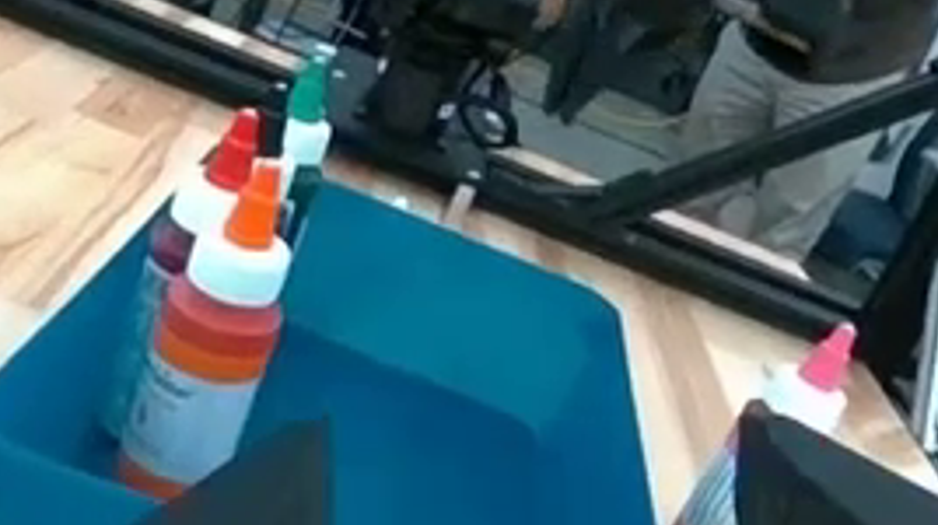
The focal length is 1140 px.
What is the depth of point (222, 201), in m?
0.35
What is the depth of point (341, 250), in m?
0.50
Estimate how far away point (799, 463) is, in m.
0.09
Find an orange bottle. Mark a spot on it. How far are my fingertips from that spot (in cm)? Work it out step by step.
Where the fingertips would meet: pixel (546, 474), depth ~ 11.0 cm
Orange bottle: pixel (197, 383), depth ~ 33.0 cm
Ahead = object depth - fingertip depth = 33.0 - 11.0 = 22.0 cm
Right of the fingertips ~ -8.1 cm
Down from the fingertips ~ 1.2 cm
Straight-line distance = sqrt(ahead**2 + right**2 + down**2) = sqrt(22.0**2 + (-8.1)**2 + 1.2**2) = 23.5 cm
